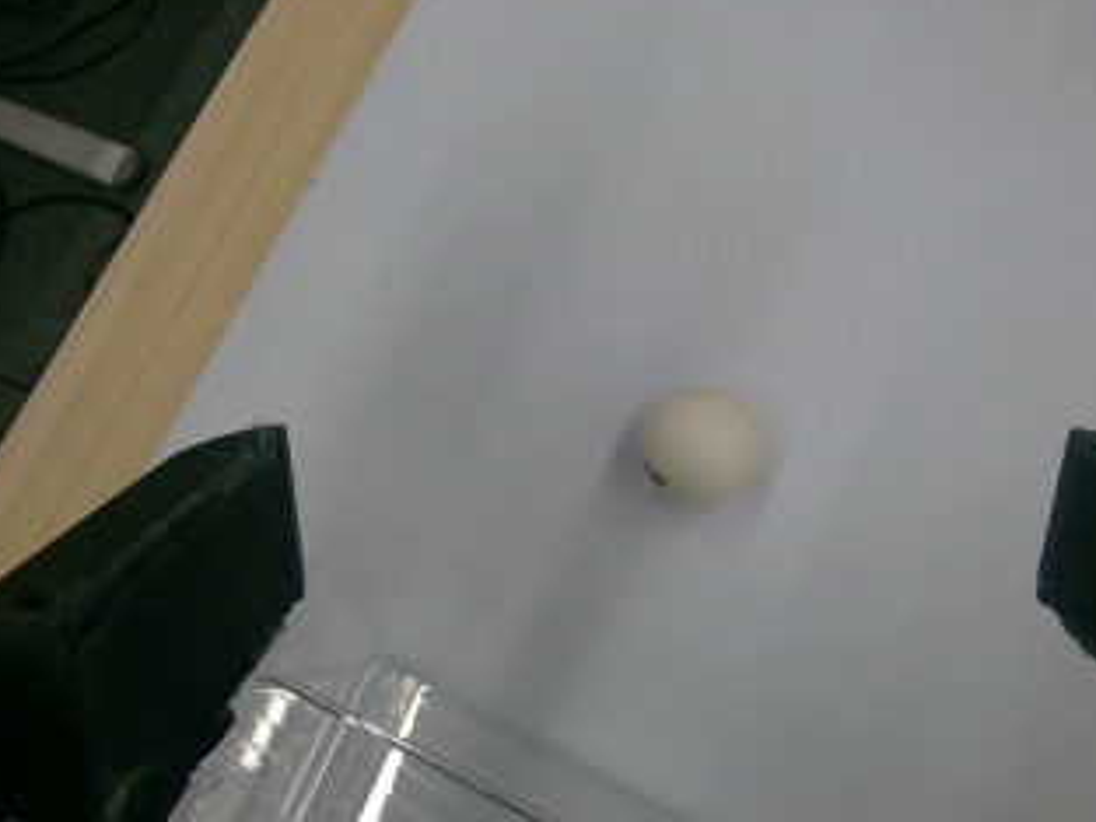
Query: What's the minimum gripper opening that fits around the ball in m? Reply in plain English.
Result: Close to 0.040 meters.
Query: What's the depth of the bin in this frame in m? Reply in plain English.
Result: 0.279 meters, roughly.
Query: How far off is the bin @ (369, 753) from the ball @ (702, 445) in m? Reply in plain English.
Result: Approximately 0.168 meters.
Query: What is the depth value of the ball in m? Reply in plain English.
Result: Depth: 0.248 meters.
